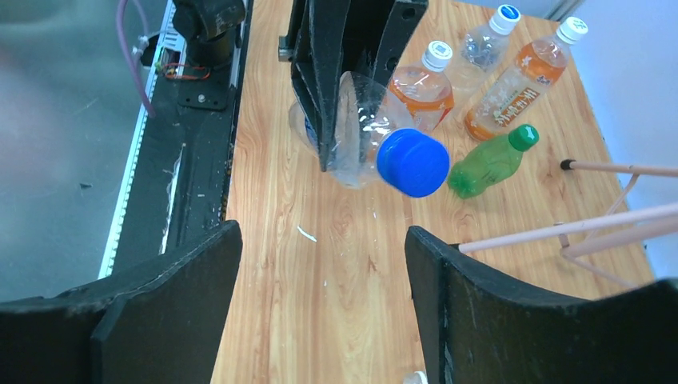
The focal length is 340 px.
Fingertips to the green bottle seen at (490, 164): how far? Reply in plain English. About 38.8cm straight-line.
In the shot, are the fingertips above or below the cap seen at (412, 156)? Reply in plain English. In the shot, the fingertips are below the cap seen at (412, 156).
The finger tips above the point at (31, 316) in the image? Yes.
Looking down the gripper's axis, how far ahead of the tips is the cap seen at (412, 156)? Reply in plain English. I'd say 2.9cm.
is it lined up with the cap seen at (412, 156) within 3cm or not no
